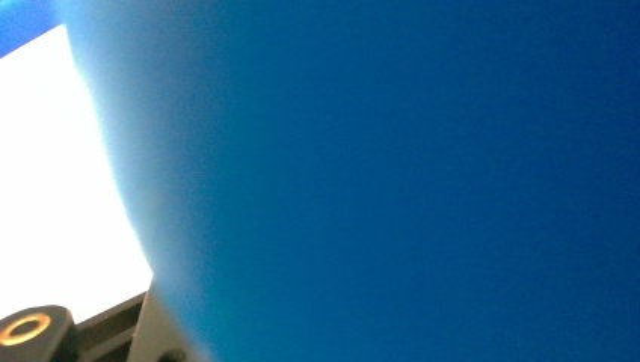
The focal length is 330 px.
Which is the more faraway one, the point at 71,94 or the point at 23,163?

The point at 71,94

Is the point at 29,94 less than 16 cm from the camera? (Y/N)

N

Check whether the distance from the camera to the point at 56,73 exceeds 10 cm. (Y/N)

Y

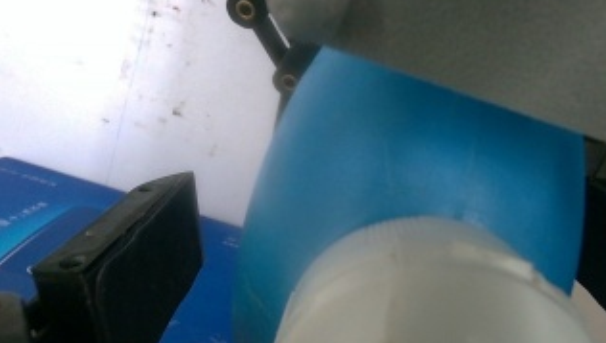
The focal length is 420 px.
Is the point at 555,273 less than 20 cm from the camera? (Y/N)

Y

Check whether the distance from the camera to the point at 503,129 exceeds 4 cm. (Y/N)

Y

